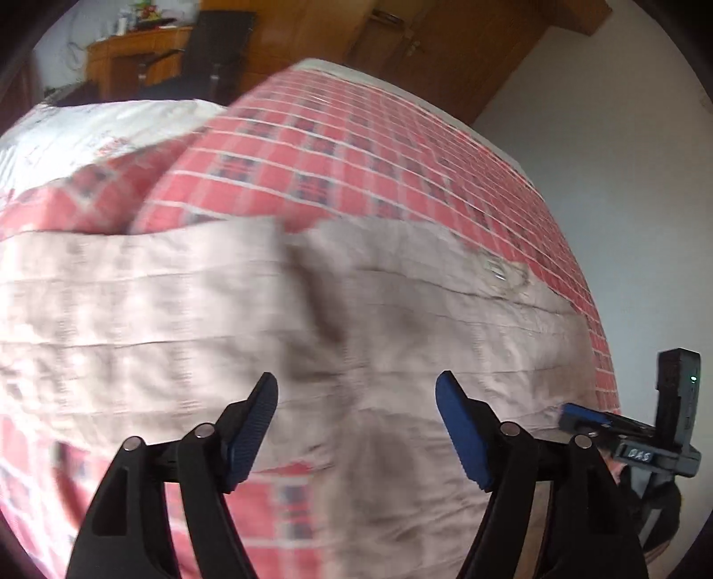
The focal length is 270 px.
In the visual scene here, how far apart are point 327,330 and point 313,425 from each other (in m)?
0.058

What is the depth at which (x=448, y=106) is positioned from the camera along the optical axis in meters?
1.943

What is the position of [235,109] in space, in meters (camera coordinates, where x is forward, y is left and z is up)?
(0.292, 0.173, 0.276)

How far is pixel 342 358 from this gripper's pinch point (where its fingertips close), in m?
0.032

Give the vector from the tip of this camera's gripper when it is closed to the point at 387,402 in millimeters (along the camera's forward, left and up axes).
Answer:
(33, -20, -28)

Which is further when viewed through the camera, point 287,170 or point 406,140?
point 406,140

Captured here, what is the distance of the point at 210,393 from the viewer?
12.6 centimetres

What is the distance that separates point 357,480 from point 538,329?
289 millimetres

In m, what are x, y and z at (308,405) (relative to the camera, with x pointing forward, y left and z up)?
(0.141, 0.026, -0.056)

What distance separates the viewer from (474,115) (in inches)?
78.36

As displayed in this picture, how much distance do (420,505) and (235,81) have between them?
1977 mm

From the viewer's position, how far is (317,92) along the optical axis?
0.410 meters

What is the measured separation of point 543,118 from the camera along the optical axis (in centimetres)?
122.7

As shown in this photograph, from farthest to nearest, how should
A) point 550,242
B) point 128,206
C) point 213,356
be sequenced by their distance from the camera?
point 550,242 → point 128,206 → point 213,356

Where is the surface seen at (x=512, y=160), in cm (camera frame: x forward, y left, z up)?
(72.5, -52.8, 48.1)

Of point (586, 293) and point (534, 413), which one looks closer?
point (534, 413)

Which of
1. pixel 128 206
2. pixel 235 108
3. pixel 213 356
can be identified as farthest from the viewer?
pixel 235 108

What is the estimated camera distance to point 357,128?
1.213 ft

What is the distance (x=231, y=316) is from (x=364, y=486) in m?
0.119

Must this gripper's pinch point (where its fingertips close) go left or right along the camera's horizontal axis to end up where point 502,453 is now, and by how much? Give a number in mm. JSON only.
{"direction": "right", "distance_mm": 43}

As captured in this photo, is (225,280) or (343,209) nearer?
(225,280)

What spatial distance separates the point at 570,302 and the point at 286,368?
50.7 cm

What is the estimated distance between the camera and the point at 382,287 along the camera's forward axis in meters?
0.214

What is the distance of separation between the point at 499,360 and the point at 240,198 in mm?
283

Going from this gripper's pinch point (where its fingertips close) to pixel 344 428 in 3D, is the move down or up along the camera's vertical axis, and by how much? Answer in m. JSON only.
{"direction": "down", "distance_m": 0.036}

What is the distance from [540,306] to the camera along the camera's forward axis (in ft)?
1.039

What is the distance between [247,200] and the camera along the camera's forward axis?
0.219 m
